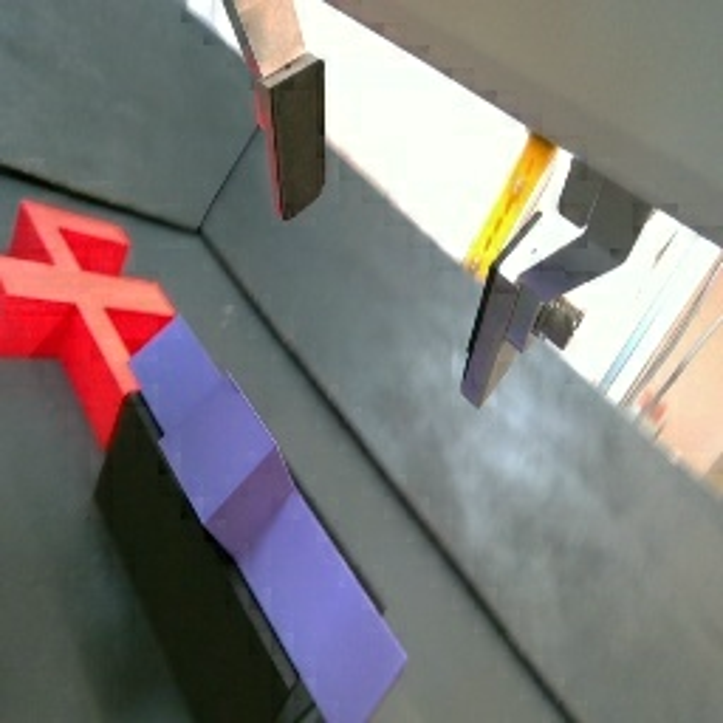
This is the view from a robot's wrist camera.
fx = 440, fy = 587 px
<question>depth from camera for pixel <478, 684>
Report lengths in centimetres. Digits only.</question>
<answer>28.3</answer>
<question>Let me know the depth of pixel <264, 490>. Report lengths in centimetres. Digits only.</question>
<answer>15.9</answer>
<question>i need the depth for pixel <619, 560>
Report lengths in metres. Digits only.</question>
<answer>0.351</answer>
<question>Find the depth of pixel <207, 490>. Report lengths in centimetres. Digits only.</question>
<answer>14.5</answer>
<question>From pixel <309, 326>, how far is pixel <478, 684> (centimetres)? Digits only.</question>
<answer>28.7</answer>
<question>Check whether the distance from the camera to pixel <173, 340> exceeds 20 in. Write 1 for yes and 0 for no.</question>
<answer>0</answer>
